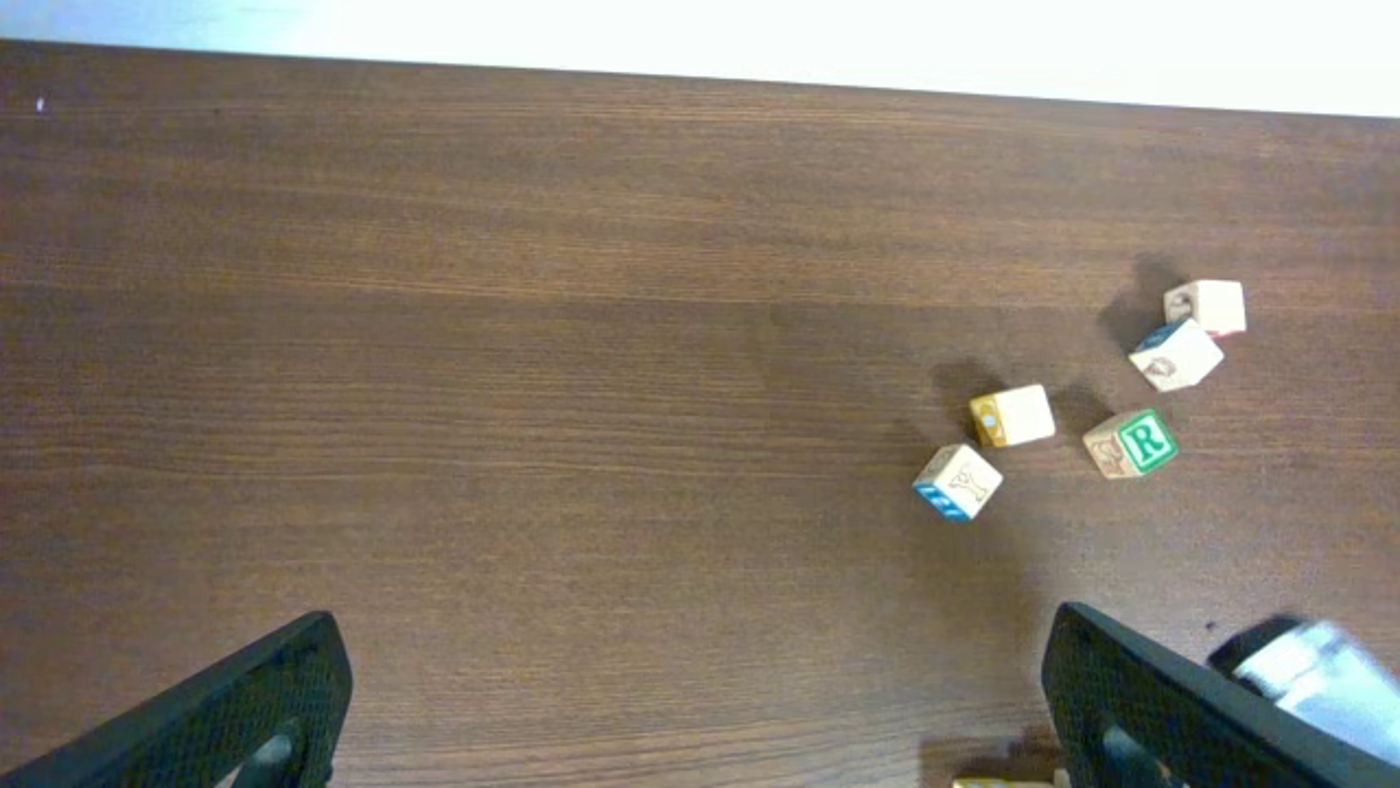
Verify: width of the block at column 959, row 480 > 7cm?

No.

